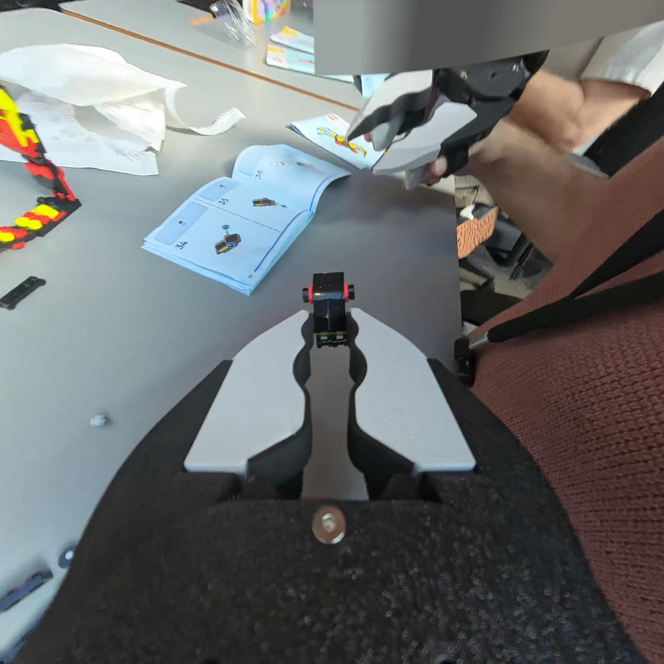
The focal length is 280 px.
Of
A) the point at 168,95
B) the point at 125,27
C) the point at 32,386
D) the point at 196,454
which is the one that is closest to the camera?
the point at 196,454

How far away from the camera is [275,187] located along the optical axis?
0.303 metres

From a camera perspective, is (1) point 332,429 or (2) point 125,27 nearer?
(1) point 332,429

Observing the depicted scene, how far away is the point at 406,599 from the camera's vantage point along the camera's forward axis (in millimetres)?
41

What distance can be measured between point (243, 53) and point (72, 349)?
0.668 m

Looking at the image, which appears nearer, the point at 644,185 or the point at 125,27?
the point at 644,185

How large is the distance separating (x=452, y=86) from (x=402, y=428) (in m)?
0.305

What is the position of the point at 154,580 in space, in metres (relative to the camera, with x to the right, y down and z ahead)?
(-0.027, 0.038, 0.043)

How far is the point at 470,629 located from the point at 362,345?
0.072 metres

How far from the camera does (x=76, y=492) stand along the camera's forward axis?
140mm

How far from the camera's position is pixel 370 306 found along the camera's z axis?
0.823 ft

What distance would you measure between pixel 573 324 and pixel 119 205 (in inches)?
14.49

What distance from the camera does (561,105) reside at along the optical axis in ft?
1.823

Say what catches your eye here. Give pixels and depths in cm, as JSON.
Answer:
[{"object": "tabletop", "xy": [108, 341], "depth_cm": 18.6}, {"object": "open instruction booklet", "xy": [248, 219], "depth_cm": 26.1}]

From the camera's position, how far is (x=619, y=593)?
0.117 metres

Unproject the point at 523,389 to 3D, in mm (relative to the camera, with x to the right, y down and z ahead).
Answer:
(120, 36, 175)

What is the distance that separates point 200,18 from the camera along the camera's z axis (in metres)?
0.619

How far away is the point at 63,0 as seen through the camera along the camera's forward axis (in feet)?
3.743
